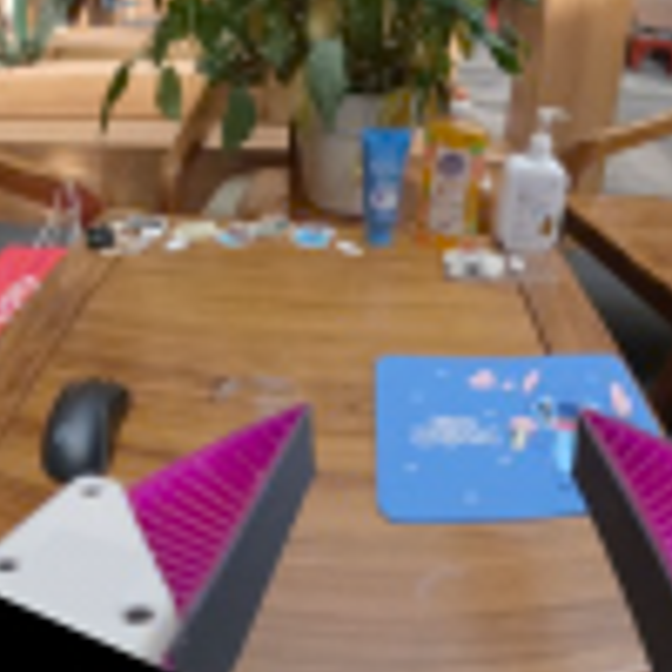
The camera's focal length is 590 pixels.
| estimated 3D distance, the dark mouse at (84, 426) to pixel (171, 453) | 76 mm |
| foreground pick, the round wooden table at (332, 325) vs the dark mouse at (84, 426) | the dark mouse |
| more distant of pixel (178, 567) / the bottle at (534, 191) | the bottle at (534, 191) |
| measured depth of pixel (204, 117) | 1237 mm |
| pixel (621, 319) range from camera | 1670 mm |
| viewer distance to pixel (299, 386) | 553 mm |
